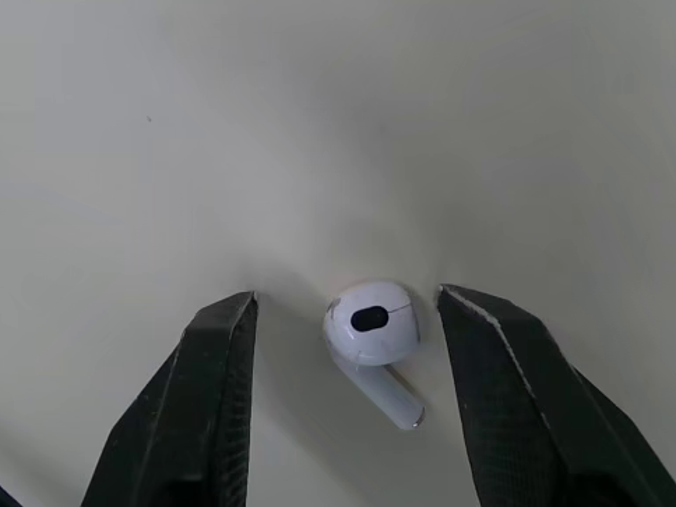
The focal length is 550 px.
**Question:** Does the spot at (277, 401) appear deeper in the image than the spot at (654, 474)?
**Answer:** yes

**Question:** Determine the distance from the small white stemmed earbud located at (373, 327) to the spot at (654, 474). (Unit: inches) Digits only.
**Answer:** 1.9

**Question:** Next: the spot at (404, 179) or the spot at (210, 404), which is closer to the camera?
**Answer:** spot at (210, 404)

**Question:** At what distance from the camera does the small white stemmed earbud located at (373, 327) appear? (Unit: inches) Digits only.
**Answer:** 3.9

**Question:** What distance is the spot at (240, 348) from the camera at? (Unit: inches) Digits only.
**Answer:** 3.2

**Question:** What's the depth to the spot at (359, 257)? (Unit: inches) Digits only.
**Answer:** 4.2

